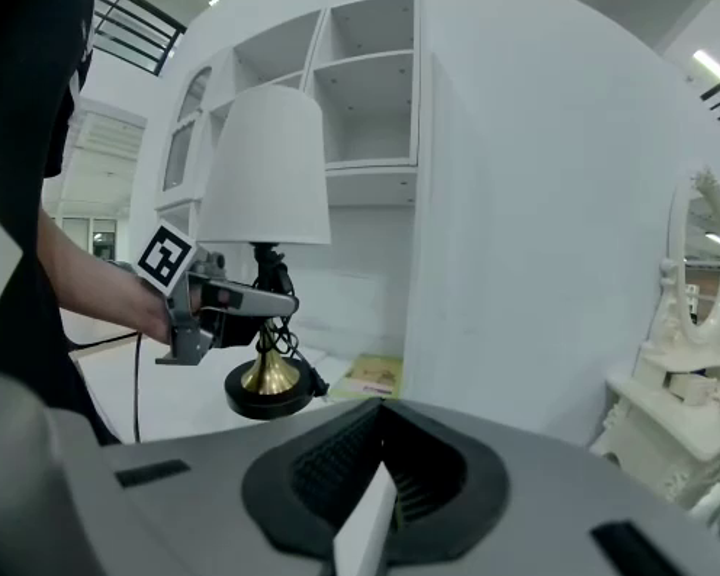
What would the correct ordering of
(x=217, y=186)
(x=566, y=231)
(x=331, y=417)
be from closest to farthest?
(x=331, y=417), (x=217, y=186), (x=566, y=231)

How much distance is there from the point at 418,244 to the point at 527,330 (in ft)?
1.551

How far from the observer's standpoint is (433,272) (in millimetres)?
630

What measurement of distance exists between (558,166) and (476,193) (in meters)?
0.304

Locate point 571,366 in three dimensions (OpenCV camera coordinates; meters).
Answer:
(0.684, 0.261, 0.496)

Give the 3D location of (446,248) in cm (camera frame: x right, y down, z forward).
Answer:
(25.4, -11.9, 61.2)

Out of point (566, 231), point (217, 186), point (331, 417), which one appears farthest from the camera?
point (566, 231)

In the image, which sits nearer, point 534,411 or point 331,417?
point 331,417

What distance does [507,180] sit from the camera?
0.533 m

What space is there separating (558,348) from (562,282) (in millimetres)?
218

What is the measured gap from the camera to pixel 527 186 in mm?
513

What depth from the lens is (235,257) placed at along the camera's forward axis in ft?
2.812

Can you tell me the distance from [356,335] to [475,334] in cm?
38.6

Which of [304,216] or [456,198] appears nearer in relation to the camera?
[304,216]

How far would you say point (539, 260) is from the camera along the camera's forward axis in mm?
519

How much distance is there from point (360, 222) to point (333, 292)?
0.818 feet

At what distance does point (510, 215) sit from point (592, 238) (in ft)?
0.985

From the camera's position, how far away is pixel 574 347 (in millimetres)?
491

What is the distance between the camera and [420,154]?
0.385m

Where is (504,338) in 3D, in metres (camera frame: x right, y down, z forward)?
(0.438, 0.157, 0.571)

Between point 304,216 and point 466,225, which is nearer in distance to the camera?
point 304,216

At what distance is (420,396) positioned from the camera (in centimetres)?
67.4

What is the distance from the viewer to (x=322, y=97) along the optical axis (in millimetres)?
515
